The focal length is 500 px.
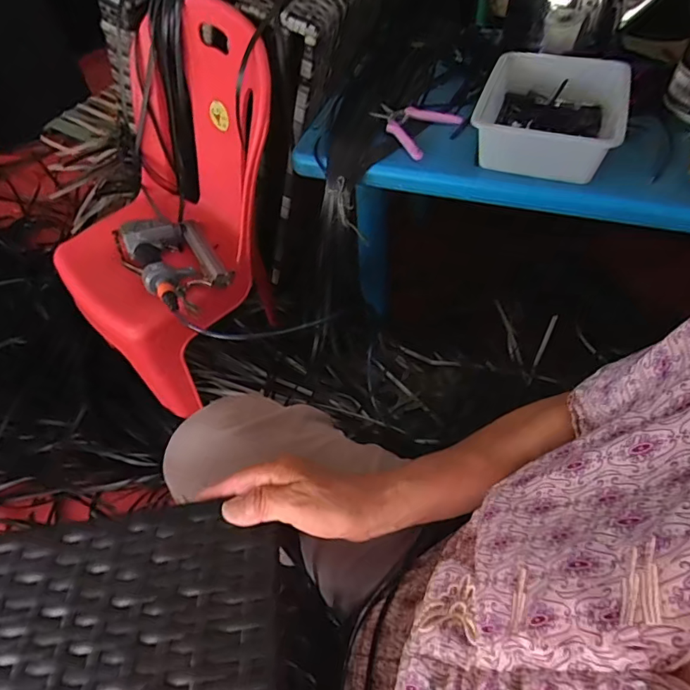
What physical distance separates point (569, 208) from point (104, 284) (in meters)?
0.80

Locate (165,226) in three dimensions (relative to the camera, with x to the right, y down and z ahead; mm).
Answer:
(-342, -227, 946)

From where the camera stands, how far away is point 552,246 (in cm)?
116.6

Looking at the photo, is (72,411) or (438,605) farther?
(72,411)

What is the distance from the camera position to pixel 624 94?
793 millimetres

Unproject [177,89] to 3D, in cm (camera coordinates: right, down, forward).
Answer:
(-30.6, -46.8, 90.6)

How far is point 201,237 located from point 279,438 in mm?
573

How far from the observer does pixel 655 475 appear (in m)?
0.26

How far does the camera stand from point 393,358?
108.1cm

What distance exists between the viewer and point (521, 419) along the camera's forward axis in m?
0.43

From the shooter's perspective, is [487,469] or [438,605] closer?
[438,605]

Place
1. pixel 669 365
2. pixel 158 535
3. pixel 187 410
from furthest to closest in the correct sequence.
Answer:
pixel 187 410 → pixel 158 535 → pixel 669 365

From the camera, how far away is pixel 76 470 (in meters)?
1.00

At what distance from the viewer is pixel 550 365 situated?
3.419ft

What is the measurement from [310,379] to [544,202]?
56.8 cm

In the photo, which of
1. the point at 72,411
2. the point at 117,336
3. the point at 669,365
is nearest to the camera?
the point at 669,365

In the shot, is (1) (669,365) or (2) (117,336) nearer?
(1) (669,365)

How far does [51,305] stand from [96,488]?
0.50 meters

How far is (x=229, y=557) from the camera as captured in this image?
365 mm

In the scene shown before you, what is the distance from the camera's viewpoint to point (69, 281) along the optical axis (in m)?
0.93

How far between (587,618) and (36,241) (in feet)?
5.43

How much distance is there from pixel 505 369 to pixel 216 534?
2.669 ft

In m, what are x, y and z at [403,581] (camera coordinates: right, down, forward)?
(0.050, 0.202, 0.423)
